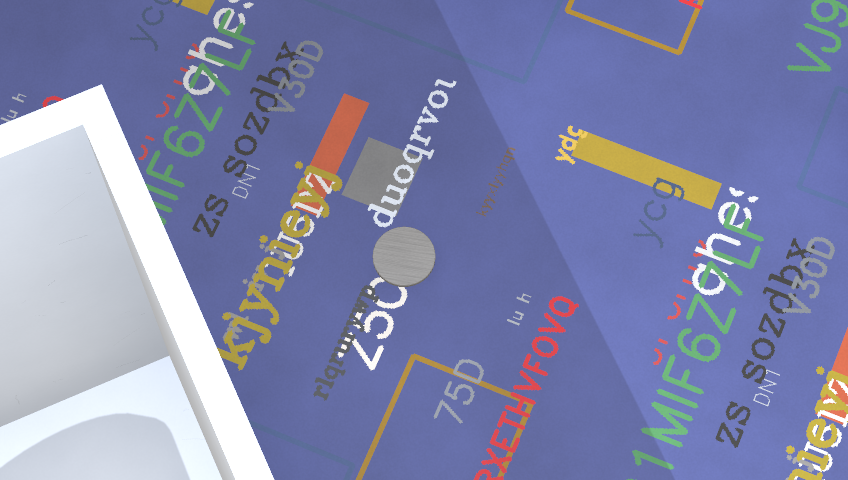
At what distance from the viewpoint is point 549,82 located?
86.6 cm

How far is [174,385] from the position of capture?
0.821 meters

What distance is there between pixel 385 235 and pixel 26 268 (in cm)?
18.4

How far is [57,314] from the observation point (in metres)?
0.741

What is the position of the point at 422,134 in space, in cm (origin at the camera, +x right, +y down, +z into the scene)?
(-0.1, -4.1, 85.9)

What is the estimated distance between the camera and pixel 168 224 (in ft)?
2.776

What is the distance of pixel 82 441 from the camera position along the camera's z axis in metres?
0.813

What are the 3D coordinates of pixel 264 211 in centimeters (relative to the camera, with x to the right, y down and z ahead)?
(-6.1, -1.1, 84.8)

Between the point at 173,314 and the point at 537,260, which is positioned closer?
the point at 173,314

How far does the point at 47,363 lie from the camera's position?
0.778 meters

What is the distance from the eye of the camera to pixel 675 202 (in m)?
0.849

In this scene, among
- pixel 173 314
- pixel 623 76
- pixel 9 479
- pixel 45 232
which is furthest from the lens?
pixel 623 76

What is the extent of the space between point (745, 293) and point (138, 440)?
0.767 ft

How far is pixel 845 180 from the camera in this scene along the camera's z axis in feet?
2.794

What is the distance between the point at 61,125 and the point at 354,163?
0.805 feet

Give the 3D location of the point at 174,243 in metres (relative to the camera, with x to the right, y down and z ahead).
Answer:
(-0.095, 0.001, 0.844)

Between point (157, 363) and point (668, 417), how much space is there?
0.627 ft

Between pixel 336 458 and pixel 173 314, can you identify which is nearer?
pixel 173 314

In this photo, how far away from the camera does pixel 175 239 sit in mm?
844

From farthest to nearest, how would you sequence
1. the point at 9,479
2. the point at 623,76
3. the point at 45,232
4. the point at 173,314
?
the point at 623,76 > the point at 9,479 > the point at 45,232 > the point at 173,314

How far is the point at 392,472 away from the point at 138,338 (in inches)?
4.15

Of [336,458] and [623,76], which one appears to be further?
[623,76]

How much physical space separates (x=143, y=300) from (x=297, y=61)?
148 mm
